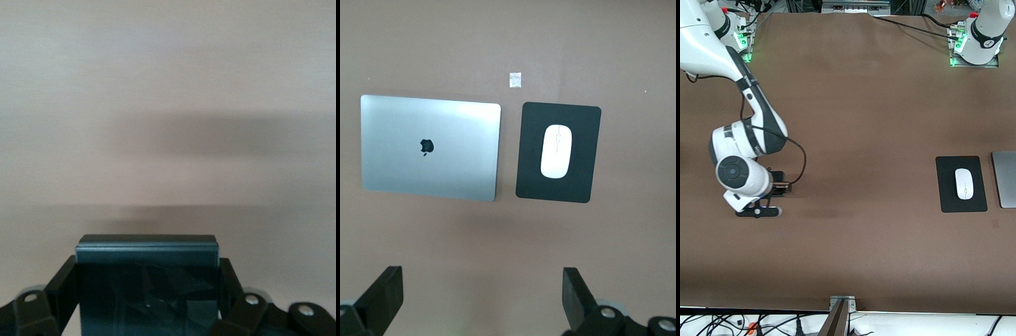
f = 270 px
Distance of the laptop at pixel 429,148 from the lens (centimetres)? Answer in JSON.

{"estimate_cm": 58.4}

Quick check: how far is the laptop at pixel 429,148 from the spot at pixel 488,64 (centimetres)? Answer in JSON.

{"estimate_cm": 21.4}

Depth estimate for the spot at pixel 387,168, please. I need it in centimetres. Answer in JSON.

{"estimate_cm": 59.7}

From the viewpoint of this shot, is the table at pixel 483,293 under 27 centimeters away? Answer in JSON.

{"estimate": false}

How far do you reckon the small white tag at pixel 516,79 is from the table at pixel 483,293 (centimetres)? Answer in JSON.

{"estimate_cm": 49.9}

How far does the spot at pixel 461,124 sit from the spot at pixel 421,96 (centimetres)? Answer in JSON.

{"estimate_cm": 10.7}

